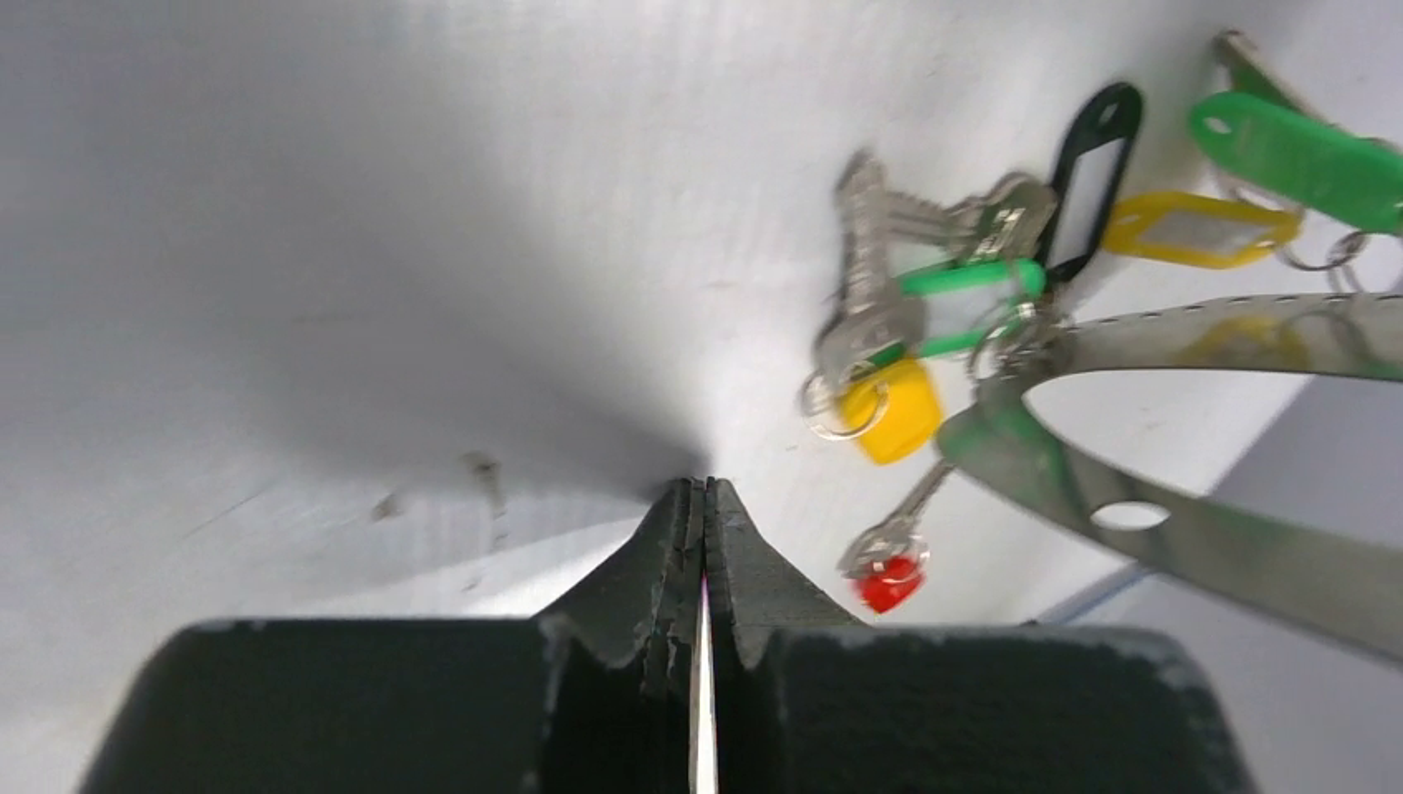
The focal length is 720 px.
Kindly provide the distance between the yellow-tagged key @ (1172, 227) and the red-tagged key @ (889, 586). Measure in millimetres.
120 mm

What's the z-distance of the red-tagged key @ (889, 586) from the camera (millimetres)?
214 mm

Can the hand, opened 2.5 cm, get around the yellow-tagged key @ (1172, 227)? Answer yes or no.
yes

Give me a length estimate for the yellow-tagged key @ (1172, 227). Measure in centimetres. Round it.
4 cm

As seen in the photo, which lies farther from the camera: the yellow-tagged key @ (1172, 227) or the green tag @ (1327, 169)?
the yellow-tagged key

